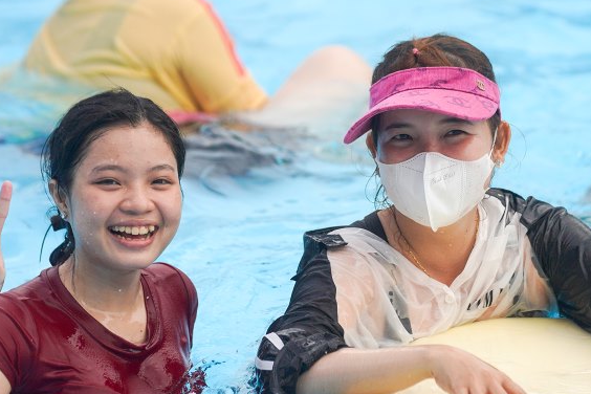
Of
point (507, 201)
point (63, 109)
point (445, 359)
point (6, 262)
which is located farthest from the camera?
point (63, 109)

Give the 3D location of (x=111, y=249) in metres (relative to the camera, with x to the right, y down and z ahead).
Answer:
(-0.48, 0.14, 3.55)

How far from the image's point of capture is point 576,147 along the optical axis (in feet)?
22.3

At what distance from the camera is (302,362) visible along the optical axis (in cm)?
353

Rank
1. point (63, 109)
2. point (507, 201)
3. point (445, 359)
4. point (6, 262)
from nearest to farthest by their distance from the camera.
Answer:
point (445, 359) < point (507, 201) < point (6, 262) < point (63, 109)

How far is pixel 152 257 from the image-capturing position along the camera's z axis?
3.59 metres

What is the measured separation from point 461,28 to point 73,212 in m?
5.80

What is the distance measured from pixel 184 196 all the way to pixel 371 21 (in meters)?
3.76

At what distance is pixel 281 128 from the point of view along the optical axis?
6519 mm

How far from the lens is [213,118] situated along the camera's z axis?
641 cm

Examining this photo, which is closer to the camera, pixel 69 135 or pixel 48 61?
pixel 69 135

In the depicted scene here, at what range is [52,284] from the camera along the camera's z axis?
3643mm

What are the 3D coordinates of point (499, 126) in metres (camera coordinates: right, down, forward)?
(0.60, -0.21, 3.91)

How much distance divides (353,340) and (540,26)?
5.64 metres

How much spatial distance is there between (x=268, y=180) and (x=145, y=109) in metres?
2.47

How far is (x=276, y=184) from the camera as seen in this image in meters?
6.14

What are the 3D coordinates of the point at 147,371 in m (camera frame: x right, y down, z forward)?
(-0.40, 0.48, 3.67)

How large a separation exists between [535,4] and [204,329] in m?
5.45

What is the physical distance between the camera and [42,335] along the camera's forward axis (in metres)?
3.52

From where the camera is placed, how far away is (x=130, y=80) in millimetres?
6324

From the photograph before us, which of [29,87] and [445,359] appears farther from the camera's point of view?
[29,87]

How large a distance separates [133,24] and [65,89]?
50cm

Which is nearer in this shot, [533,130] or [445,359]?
[445,359]
